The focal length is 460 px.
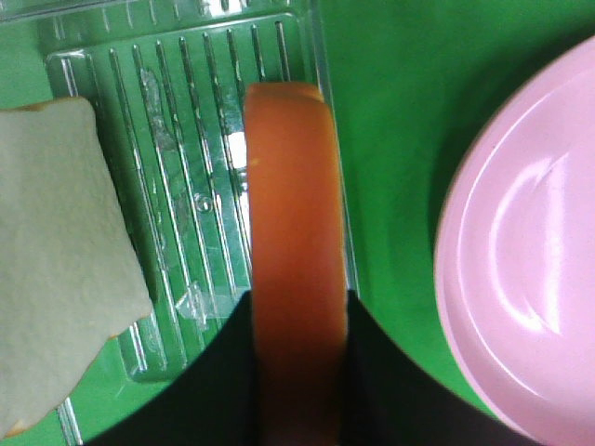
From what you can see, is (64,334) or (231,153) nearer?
(64,334)

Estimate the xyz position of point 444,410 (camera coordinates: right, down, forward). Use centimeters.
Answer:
(2.2, 3.0, 6.7)

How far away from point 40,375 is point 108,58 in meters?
0.137

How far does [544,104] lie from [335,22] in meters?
0.096

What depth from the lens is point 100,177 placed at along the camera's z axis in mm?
207

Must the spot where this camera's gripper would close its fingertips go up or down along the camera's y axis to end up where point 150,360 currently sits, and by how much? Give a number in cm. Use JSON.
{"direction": "down", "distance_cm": 5.2}

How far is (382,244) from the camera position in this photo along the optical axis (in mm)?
226

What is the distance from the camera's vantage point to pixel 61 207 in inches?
6.97

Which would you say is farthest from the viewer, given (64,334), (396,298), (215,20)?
(396,298)

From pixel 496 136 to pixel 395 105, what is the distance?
4.6 centimetres

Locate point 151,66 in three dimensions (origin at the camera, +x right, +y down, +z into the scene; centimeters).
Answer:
(-6.6, -6.3, 21.2)

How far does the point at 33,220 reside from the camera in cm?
16.2

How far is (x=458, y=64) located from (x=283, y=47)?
0.079 m

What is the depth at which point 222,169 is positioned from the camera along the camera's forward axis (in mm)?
221

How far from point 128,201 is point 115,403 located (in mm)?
114

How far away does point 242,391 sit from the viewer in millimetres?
76

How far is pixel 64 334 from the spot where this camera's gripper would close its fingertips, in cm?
9.7

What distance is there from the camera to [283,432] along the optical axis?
87 millimetres

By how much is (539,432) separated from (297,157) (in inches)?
8.15

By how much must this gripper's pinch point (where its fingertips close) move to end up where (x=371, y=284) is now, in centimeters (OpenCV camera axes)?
(3.8, 1.0, 11.1)

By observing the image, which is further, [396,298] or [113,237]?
[396,298]

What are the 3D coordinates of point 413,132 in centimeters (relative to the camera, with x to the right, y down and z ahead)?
(5.4, -3.3, 21.3)

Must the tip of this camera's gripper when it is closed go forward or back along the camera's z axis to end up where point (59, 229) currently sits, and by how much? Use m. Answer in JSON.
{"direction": "forward", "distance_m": 0.052}

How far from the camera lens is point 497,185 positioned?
8.13 inches

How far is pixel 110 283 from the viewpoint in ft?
0.649

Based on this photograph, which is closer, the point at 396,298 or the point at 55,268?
the point at 55,268

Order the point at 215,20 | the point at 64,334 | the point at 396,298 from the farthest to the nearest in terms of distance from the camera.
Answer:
the point at 396,298, the point at 215,20, the point at 64,334
